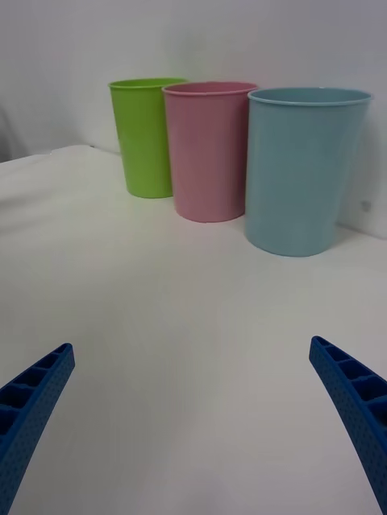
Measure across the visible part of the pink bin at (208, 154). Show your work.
Real size ≈ 26.7 cm
Opposite edges: (210, 82), (210, 222)
Size in pixels = 222 - 82 = 140 px
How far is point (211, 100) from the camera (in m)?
0.47
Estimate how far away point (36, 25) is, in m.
0.99
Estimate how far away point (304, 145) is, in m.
0.40
